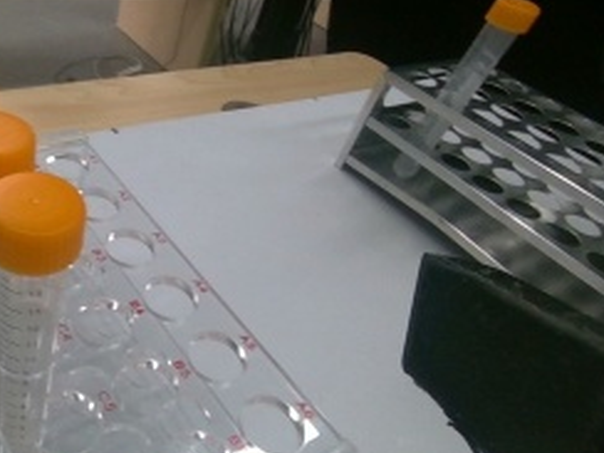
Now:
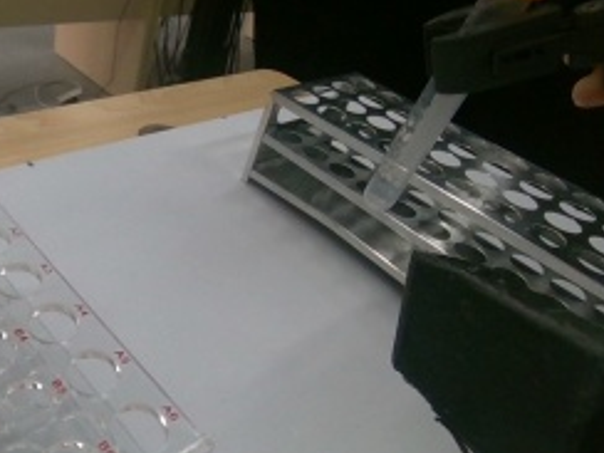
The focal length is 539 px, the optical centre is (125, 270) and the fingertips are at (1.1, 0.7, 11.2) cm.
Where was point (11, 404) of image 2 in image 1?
[127, 383]
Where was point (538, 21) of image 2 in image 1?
out of view
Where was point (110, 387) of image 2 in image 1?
[234, 375]
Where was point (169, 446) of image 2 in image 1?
[308, 448]
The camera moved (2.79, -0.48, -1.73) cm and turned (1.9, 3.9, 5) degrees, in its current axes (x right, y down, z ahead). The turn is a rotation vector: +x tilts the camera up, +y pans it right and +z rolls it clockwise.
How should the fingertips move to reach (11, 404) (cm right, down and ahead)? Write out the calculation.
Same point in image 1: (127, 383)
Lens distortion: small
Corrected for the turn = (127, 383) rotated by (-1.9, -3.9, -5) degrees = (101, 403)
Shift in x = 101 - 11 = 90 px
Pixels from centre = 101 - 125 = -24 px
Depth = (focal length × move right - pixels from centre × move ahead) / shift = (539 × 2.79 - (-24) × (-1.73)) / 90 = (1503.81 - 41.52) / 90 = 1462.29 / 90 = 16.2 cm
Right of the camera = (x - centre x) × depth / focal length = (11 - 125) × 16.2 / 539 = -3.4 cm
Down from the camera = (y - centre y) × depth / focal length = (404 - 270) × 16.2 / 539 = 4.0 cm
From the fingertips = (right, down, depth) - fingertips = (-3.4, 4.0, 16.2) - (1.1, 0.7, 11.2) = (-4.5, 3.3, 5.0) cm
Between the fingers? no
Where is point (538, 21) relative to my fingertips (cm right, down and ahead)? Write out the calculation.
Same point in image 1: out of view, so can't triangulate
Estimated depth ≈ 18.9 cm
Right of the camera ≈ 14.7 cm
Down from the camera ≈ -8.9 cm
From the fingertips = (right, down, depth) - fingertips = (14.7, -8.9, 18.9) - (1.1, 0.7, 11.2) = (13.6, -9.6, 7.7) cm
Between the fingers? no
